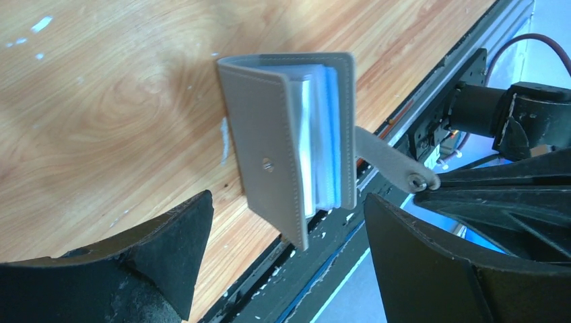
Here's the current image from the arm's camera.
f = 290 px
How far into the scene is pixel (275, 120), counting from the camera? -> Roughly 14.5 centimetres
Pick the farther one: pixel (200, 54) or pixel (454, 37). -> Pixel (454, 37)
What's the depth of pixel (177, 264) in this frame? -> Roughly 10.2 centimetres
